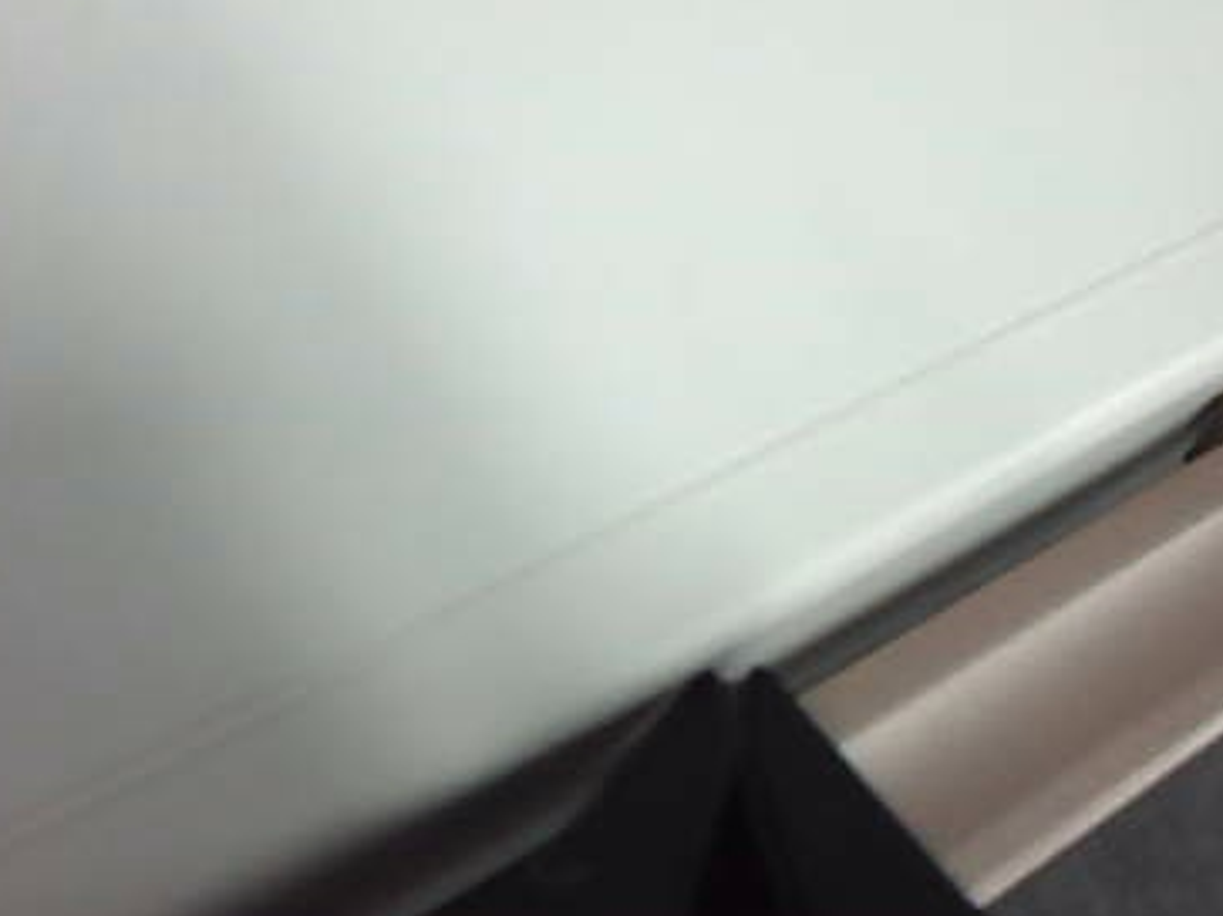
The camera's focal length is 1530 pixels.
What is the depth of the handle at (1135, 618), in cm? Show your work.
Real size ≈ 2.1 cm
Edge pixels: (1076, 535), (1219, 735)
Apparent size = √((1219 - 1076)² + (735 - 535)²) = 246 px
Distance from the camera = focal length · real size / apparent size = 1530 · 2.1 / 246 = 13.1 cm
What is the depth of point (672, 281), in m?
0.14
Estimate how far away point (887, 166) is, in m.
0.15
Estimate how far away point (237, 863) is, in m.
0.11
